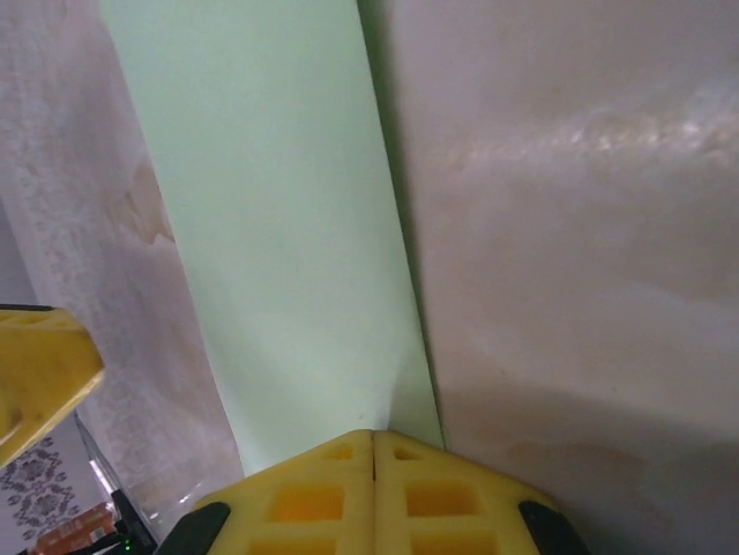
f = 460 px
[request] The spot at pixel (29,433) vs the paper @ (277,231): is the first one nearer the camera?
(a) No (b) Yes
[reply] a
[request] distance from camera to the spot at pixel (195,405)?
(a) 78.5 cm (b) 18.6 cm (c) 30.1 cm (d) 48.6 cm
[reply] b
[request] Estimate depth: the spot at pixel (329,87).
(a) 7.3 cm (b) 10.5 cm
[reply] a
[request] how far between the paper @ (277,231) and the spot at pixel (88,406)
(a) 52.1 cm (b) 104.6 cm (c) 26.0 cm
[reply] a
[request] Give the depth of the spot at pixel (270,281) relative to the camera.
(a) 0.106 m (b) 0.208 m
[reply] a
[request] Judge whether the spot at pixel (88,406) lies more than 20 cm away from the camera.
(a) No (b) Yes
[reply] b
